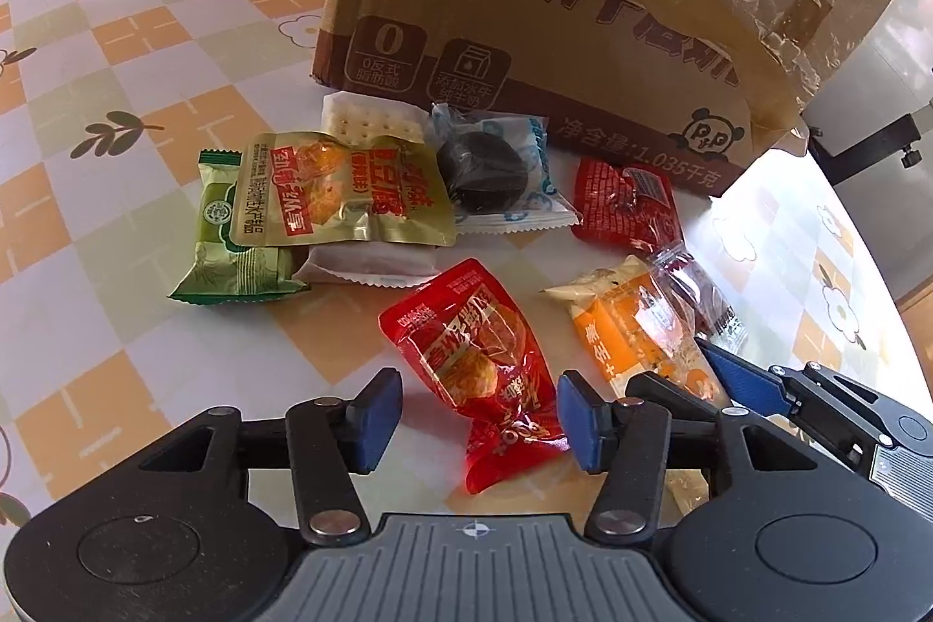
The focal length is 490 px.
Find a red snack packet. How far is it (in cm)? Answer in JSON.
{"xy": [459, 331], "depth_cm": 15.6}
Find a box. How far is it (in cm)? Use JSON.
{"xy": [422, 28], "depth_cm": 21.2}
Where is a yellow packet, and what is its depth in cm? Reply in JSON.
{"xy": [627, 323], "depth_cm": 19.4}
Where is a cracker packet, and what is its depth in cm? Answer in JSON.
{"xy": [308, 188], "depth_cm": 17.4}
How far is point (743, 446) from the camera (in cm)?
7.5
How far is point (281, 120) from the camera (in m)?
0.22
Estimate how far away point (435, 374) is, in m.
0.15
